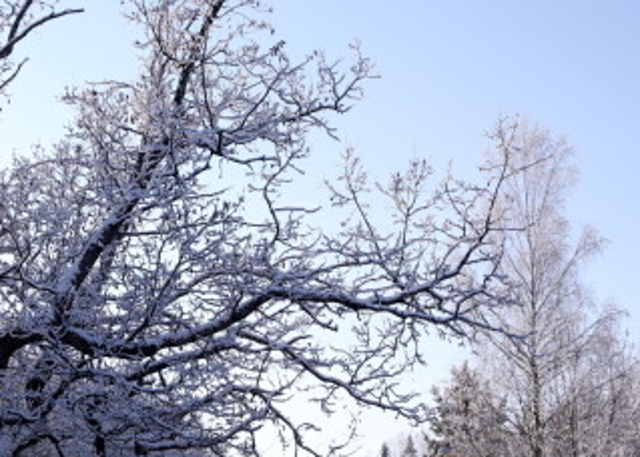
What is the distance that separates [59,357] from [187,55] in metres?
3.76

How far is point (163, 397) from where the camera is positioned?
26.4ft

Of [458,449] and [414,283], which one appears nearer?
[414,283]

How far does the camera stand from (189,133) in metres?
8.48

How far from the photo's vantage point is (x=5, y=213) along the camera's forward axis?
318 inches

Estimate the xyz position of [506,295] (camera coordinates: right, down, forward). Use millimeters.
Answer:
(1978, 719, 9797)

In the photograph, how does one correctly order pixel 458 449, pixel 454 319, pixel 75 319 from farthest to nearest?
pixel 458 449 → pixel 454 319 → pixel 75 319

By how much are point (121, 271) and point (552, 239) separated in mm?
16098

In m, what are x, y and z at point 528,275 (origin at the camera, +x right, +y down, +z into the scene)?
(5.00, 1.14, 22.17)

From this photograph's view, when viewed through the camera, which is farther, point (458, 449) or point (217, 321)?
point (458, 449)

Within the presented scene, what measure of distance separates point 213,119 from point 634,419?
16.8 m

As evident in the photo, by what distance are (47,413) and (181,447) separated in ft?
4.51

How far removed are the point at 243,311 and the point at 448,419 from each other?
17.8 m

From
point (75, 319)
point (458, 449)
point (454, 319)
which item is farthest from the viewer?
point (458, 449)

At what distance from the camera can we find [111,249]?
27.4 feet

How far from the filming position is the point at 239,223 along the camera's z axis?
333 inches

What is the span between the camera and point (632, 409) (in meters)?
22.4

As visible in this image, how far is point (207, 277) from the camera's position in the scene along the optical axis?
838 centimetres

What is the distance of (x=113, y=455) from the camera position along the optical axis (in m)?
9.66

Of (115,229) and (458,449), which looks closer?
(115,229)

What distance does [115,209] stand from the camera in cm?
795

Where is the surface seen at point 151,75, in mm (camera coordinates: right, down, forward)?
(-1843, -1671, 10006)

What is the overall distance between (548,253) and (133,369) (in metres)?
15.8
